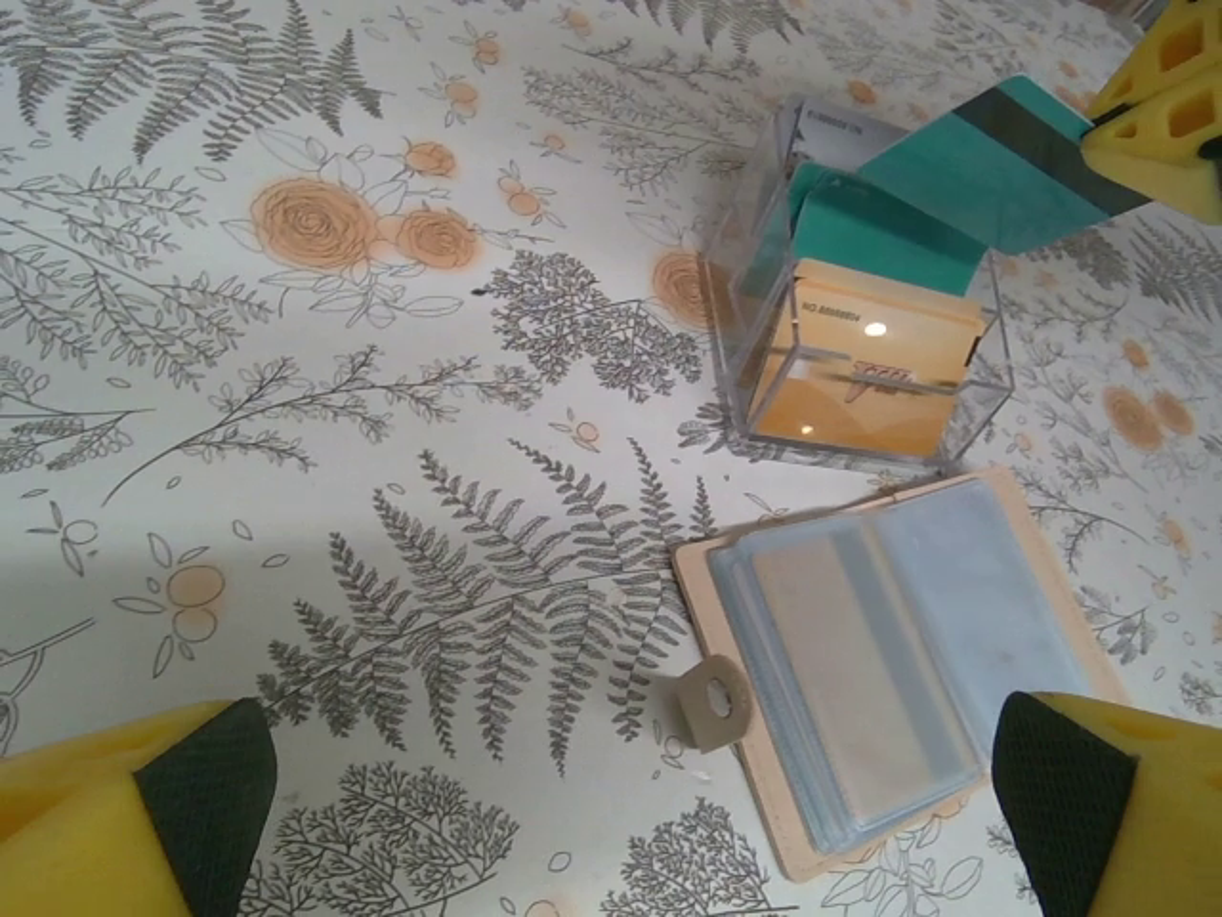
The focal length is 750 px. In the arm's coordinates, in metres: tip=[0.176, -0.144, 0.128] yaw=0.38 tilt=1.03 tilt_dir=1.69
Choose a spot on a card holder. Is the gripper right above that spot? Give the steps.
Card holder: pixel (898, 669)
Spot straight below the gripper: (446, 809)
Offset right in the image ≈ 0.144 m
Offset up in the image ≈ 0.046 m
Image right, in the arm's axes = (cos(yaw), sin(yaw)) = (cos(0.38), sin(0.38)) = (0.929, 0.371)
Image up, in the arm's axes = (-sin(yaw), cos(yaw)) = (-0.371, 0.929)
Move = offset right · image right + offset up · image up = 0.144 · (0.929, 0.371) + 0.046 · (-0.371, 0.929) = (0.117, 0.096) m
New position = tip + move = (0.176, -0.144) + (0.117, 0.096) = (0.293, -0.048) m
Distance to move = √(0.117² + 0.096²) = 0.151 m
Lined up (within 0.02 m)? 0.151 ≥ 0.02, so no
